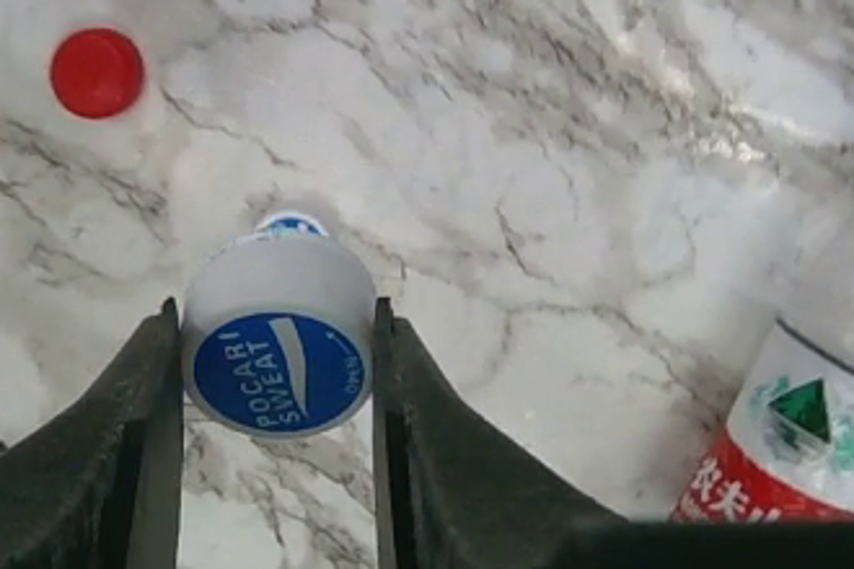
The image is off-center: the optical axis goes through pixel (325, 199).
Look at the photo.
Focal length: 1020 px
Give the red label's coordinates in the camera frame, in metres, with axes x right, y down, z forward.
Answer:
(0.126, 0.091, 0.316)
